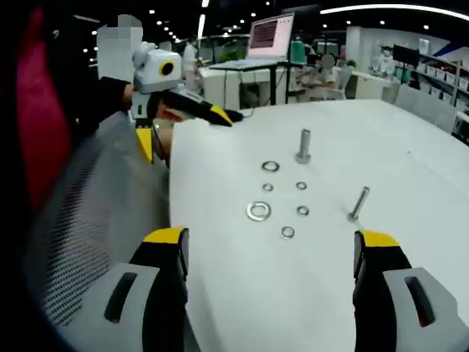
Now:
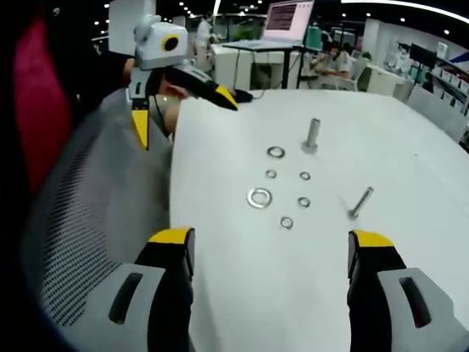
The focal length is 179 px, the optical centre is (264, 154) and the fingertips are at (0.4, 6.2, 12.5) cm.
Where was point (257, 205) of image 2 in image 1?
[256, 218]
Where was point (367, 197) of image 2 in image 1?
[364, 197]
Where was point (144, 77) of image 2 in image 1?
[144, 100]
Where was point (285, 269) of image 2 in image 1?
[288, 276]
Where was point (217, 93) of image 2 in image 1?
[212, 112]
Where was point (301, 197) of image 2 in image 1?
[299, 206]
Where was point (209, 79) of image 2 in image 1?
[203, 100]
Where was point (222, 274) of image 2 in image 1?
[225, 284]
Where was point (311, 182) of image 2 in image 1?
[307, 191]
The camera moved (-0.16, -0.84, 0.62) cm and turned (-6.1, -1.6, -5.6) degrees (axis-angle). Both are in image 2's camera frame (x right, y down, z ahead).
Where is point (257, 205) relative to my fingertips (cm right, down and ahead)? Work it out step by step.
Same point in image 1: (256, 218)
Lens distortion: small
Without the rotation = (256, 218) rotated by (6.1, 1.6, 5.6) degrees = (256, 196)
Disparity in y = 196 - 205 = -9 px, too small to triangulate
Depth ~ 24.1 cm
Right of the camera = (x - centre x) * depth / focal length = (257 - 264) * 24.1 / 179 = -0.9 cm
Down from the camera = (y - centre y) * depth / focal length = (205 - 154) * 24.1 / 179 = 6.9 cm
Offset = (right, down, depth) - fingertips = (-0.9, 6.9, 24.1) - (0.4, 6.2, 12.5) = (-1.3, 0.7, 11.6) cm
Is that point where the fingertips would close? no
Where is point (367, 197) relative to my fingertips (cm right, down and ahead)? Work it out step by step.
Same point in image 1: (364, 197)
Lens distortion: too large to triangulate
Depth ~ 20.1 cm
Right of the camera ~ 13.4 cm
Down from the camera ~ 5.6 cm
Offset = (right, down, depth) - fingertips = (13.4, 5.6, 20.1) - (0.4, 6.2, 12.5) = (13.0, -0.6, 7.6) cm
Is that point where the fingertips would close? no
